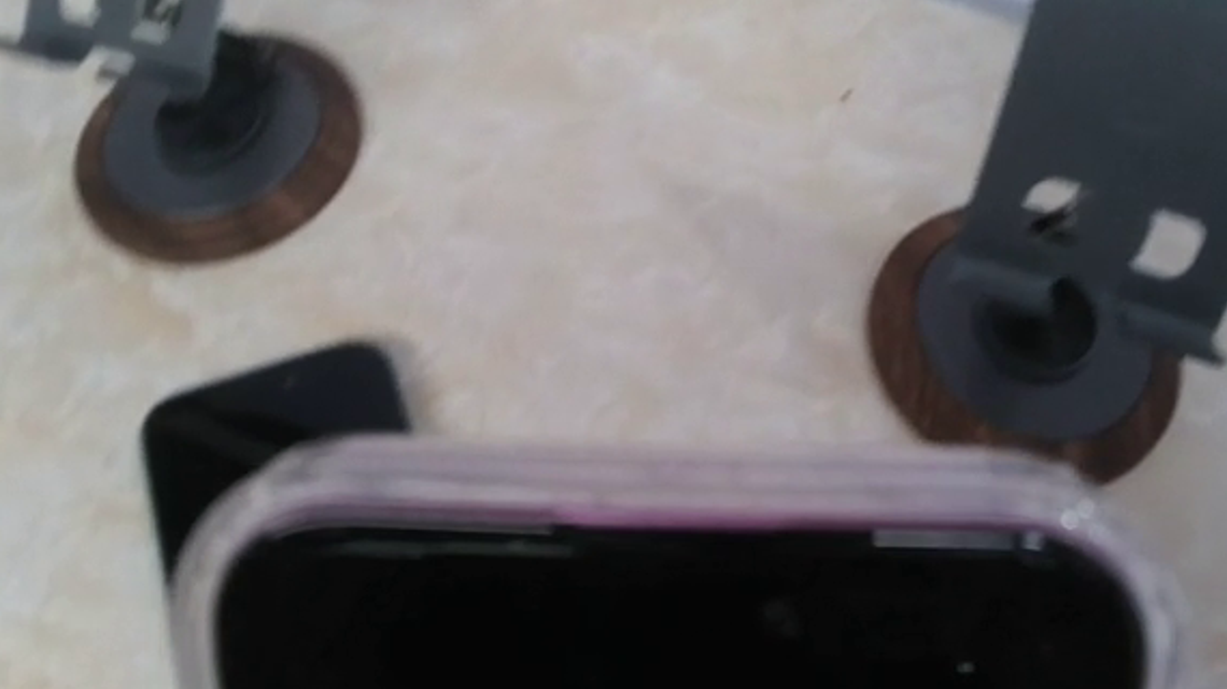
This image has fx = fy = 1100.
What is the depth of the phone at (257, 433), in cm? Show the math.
True size ~ 7.2 cm
Edges: (152, 499), (385, 353)
Size in pixels = sqrt((385 - 152)**2 + (499 - 353)**2) = 275 px
Distance = focal length * true size / size in pixels = 1100 * 7.2 / 275 = 28.8 cm
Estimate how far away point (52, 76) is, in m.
0.349
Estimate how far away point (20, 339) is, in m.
0.296
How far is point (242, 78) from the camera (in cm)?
32.5
